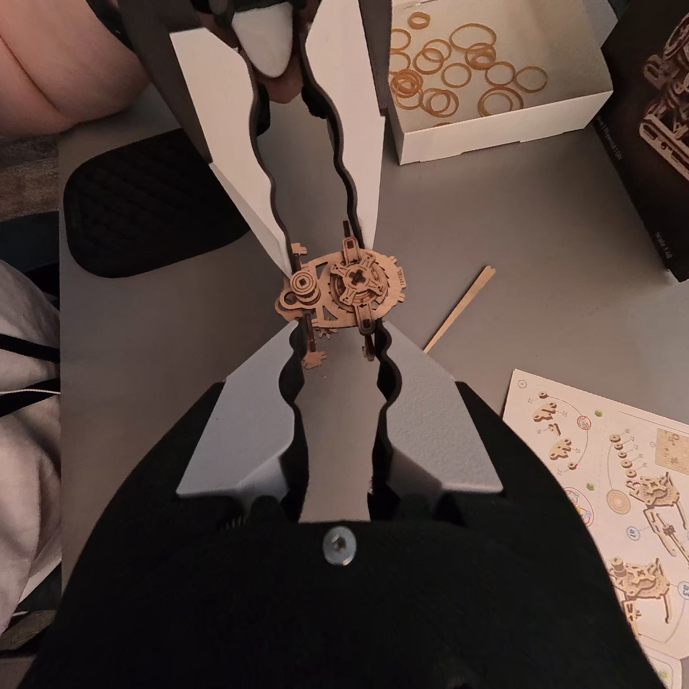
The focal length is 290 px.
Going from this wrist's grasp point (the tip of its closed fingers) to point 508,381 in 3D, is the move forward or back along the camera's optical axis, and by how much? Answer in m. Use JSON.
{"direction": "forward", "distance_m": 0.076}

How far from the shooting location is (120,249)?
25.6cm

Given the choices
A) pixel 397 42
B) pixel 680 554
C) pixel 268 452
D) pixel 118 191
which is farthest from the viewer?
pixel 397 42

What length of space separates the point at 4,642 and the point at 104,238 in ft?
1.896

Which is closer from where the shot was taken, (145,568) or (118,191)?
(145,568)

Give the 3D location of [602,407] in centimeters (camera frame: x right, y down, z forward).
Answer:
(19.5, 4.8, 21.9)

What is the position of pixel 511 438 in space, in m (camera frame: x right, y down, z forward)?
(0.043, 0.024, 0.074)

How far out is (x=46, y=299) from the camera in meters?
0.303

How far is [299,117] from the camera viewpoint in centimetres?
28.8

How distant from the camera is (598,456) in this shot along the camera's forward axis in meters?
0.210

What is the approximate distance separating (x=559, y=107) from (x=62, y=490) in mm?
514

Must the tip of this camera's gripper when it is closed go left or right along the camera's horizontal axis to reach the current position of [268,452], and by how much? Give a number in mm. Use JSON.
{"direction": "left", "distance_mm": 17}

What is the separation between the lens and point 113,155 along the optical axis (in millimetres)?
274

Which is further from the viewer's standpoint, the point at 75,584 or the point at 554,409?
the point at 554,409

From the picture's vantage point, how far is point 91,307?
0.879ft

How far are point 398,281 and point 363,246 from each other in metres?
0.027

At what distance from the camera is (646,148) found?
0.734 feet

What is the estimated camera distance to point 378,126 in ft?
0.426

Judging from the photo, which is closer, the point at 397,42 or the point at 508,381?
the point at 508,381

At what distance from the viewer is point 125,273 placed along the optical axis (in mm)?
266

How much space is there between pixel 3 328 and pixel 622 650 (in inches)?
14.47

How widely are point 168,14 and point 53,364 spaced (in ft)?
0.958

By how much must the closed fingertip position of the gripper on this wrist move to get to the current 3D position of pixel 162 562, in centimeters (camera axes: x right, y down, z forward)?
(-3.1, 5.2, -10.2)

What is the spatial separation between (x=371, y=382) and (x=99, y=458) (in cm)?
23.6

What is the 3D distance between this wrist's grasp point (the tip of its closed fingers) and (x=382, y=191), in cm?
17.5

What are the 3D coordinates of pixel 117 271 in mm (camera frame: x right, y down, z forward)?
(-206, -66, 263)

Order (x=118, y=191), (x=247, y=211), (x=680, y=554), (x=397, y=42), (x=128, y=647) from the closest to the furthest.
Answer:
(x=128, y=647) < (x=247, y=211) < (x=680, y=554) < (x=118, y=191) < (x=397, y=42)
